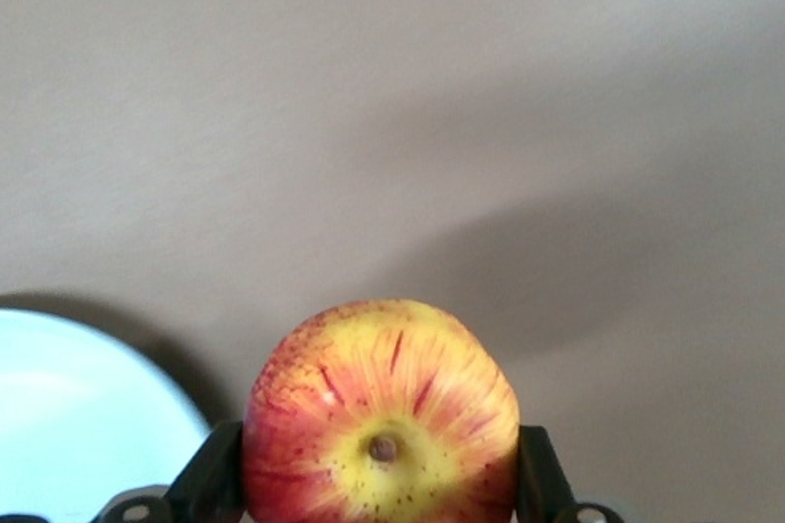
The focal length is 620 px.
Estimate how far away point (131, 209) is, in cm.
28.2
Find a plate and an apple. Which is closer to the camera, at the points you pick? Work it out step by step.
Plate: at (38, 415), depth ~ 28.6 cm
Apple: at (380, 428), depth ~ 13.1 cm
Compare the depths: 13.1 < 28.6
Closer: apple
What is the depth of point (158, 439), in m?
0.289
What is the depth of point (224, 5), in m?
0.273
